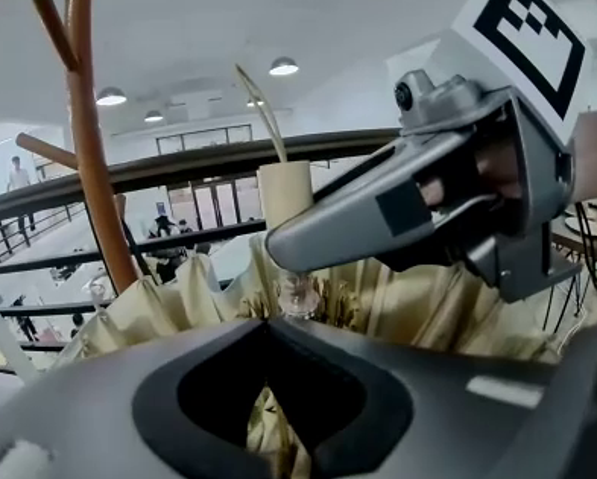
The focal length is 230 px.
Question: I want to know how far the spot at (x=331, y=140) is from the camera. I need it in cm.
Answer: 58.2 centimetres

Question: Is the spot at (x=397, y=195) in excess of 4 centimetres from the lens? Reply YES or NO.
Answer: YES

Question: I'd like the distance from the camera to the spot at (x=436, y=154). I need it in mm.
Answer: 83 millimetres

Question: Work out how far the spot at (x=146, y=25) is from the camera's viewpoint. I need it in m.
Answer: 2.047 metres

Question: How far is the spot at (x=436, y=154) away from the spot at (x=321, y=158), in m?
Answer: 0.561 metres

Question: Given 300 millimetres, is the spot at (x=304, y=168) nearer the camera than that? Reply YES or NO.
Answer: YES

